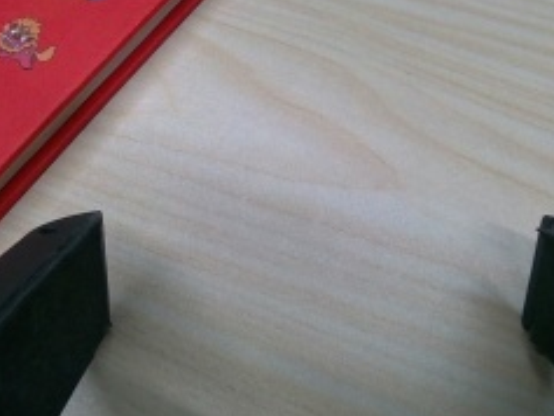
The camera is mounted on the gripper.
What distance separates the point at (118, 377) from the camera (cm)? Roughly 9.5 cm
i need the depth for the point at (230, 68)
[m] Roughly 0.132 m
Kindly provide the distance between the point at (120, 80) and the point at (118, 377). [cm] Roughly 7.2 cm
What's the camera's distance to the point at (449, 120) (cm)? Roughly 12.5 cm
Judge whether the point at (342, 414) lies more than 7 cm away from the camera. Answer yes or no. Yes
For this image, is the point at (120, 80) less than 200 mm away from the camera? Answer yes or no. Yes
